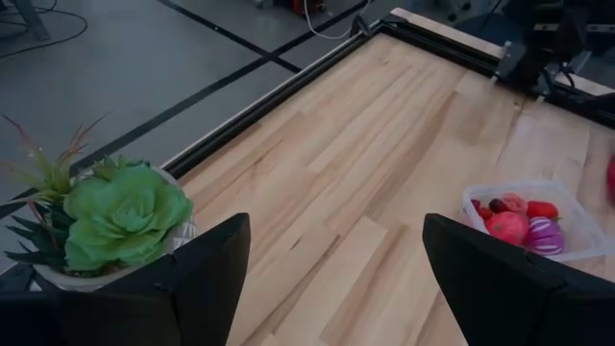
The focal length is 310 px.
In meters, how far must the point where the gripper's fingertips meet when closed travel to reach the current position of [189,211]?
0.22

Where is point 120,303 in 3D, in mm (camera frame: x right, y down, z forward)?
(-27, 18, 44)

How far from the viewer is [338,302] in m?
0.38

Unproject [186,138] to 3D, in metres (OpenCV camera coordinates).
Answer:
(-0.664, -0.200, 1.681)

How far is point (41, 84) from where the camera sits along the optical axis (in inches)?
71.74

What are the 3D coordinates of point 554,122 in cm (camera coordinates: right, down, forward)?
(52.8, -11.4, 66.2)

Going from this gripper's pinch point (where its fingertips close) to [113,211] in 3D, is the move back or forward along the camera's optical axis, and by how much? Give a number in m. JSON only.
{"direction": "forward", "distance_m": 0.143}

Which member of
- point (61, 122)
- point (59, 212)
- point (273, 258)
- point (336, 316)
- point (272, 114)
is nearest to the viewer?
point (59, 212)

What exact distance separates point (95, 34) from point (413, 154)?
259.8cm

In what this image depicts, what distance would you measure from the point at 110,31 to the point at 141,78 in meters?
0.67

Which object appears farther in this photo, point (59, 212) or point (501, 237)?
point (501, 237)

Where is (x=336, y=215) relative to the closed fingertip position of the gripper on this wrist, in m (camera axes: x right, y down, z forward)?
(0.030, 0.040, 0.349)

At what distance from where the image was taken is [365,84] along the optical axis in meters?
0.68

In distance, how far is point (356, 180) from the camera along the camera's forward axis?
0.51m

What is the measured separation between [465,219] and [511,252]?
44.8cm

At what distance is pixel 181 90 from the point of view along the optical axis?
1929 mm

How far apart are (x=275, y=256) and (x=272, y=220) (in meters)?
0.05

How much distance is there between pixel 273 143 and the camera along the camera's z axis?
53.8cm

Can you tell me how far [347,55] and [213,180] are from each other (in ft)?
1.54

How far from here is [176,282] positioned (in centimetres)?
6.1

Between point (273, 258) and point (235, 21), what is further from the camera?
point (235, 21)

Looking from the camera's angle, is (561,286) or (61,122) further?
(61,122)

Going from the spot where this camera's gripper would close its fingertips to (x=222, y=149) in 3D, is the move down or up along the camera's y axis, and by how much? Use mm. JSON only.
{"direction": "up", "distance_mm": 63}

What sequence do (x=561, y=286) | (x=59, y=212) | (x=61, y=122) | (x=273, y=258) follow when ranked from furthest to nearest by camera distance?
1. (x=61, y=122)
2. (x=273, y=258)
3. (x=59, y=212)
4. (x=561, y=286)

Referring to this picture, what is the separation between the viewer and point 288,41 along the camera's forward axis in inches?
96.27

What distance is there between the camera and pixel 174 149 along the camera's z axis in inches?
63.85

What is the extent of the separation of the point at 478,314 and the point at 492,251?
0.058ft
